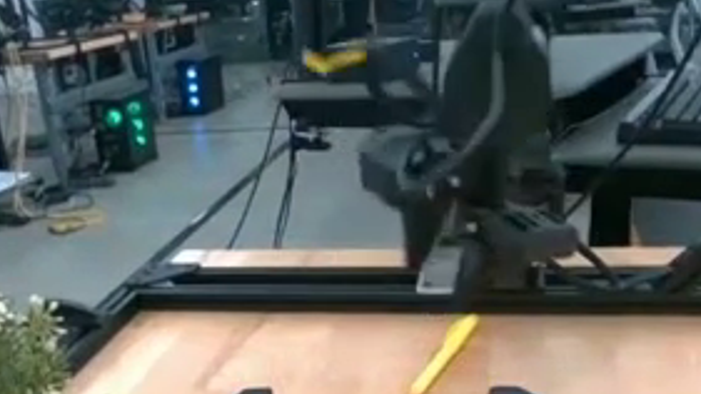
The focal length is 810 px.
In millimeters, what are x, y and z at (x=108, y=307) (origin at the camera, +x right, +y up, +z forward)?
(-235, -108, 765)

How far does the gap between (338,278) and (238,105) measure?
5.066 metres

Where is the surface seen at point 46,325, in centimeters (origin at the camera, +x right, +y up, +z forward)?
(-13.4, -5.6, 34.6)

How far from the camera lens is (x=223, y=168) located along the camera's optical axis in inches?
192.15

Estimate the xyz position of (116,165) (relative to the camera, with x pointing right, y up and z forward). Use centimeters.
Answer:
(-150.1, 19.3, 513.9)

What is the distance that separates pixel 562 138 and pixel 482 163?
2.013 ft

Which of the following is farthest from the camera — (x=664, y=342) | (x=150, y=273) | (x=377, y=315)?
(x=150, y=273)

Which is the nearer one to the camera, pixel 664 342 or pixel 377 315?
pixel 664 342

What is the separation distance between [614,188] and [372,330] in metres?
0.442

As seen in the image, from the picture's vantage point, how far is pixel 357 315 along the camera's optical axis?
2.481 feet

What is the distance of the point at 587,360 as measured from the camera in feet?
2.118

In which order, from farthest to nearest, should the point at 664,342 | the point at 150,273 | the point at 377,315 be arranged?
the point at 150,273 → the point at 377,315 → the point at 664,342

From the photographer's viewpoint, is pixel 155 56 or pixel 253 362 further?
pixel 155 56

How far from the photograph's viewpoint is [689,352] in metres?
0.644

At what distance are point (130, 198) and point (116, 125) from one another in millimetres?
832

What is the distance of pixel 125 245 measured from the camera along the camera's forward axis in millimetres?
3605

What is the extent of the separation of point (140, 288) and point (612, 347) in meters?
0.460

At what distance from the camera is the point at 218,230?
11.906 feet

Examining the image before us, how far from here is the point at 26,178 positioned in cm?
434.6

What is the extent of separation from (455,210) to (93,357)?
0.363 meters

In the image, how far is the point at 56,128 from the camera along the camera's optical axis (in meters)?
4.756

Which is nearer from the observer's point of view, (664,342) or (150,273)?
(664,342)

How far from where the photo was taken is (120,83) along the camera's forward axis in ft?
17.328
